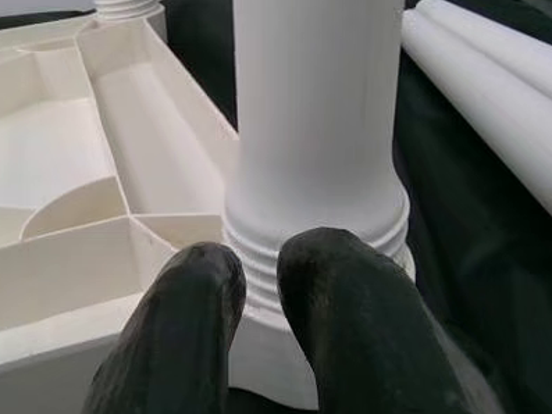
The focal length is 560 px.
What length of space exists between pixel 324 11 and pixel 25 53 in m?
0.27

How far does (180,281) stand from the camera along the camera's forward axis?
0.08 metres

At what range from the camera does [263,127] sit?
0.13 m

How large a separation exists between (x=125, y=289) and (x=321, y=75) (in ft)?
0.32

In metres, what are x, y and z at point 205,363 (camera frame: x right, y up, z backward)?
(-0.008, -0.018, -0.063)

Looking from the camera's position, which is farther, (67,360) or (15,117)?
(15,117)

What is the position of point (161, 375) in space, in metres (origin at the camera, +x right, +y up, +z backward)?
(-0.013, -0.019, -0.061)

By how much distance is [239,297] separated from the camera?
9.1cm

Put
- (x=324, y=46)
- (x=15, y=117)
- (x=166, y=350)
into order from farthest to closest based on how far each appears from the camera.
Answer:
(x=15, y=117)
(x=324, y=46)
(x=166, y=350)

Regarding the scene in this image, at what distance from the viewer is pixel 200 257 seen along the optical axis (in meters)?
0.08

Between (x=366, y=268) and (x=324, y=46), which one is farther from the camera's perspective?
(x=324, y=46)

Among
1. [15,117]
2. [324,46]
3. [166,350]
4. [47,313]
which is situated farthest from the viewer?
[15,117]

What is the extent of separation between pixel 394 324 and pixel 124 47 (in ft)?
1.13

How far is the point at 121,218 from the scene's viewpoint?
0.591 ft

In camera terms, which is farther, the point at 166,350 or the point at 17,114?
the point at 17,114

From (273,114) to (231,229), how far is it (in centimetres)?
3.3

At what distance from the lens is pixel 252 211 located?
0.14 m

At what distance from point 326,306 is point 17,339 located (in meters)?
0.13

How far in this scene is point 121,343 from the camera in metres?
0.07

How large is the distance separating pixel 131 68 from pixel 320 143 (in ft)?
0.92

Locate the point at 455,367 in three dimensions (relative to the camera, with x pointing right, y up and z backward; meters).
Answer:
(0.019, -0.017, -0.063)

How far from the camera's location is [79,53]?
0.34m

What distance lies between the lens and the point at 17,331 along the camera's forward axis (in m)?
0.17
